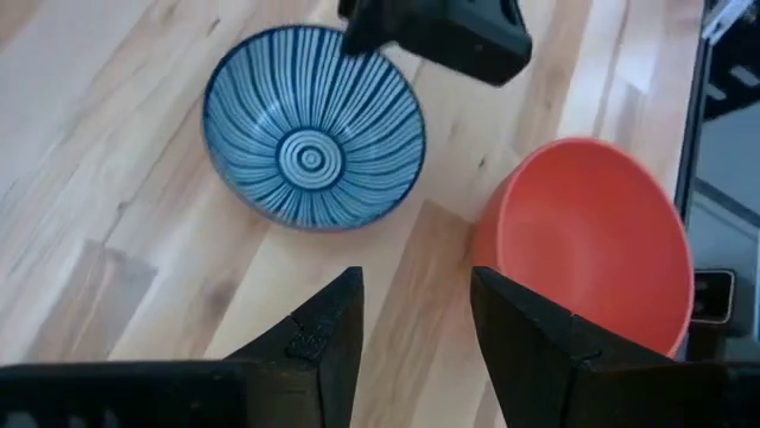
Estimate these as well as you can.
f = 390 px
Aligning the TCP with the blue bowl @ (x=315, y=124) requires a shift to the left.
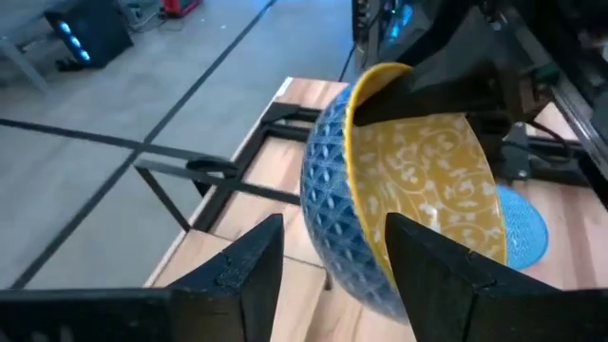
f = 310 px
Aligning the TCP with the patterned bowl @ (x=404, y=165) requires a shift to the right.
